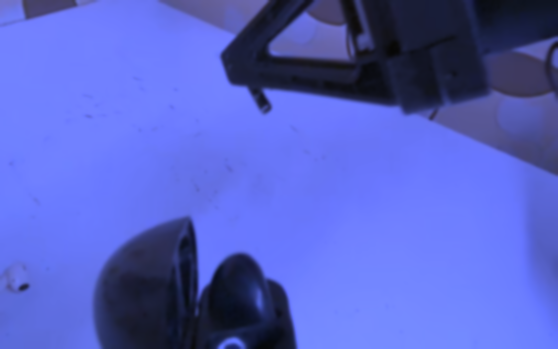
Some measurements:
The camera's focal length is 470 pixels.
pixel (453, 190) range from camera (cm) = 52.7
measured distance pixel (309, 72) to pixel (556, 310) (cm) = 35.3
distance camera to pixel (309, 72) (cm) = 18.7
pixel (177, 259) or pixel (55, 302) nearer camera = pixel (177, 259)
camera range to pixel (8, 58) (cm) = 50.9
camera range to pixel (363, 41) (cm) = 17.0
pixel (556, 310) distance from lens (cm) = 42.4
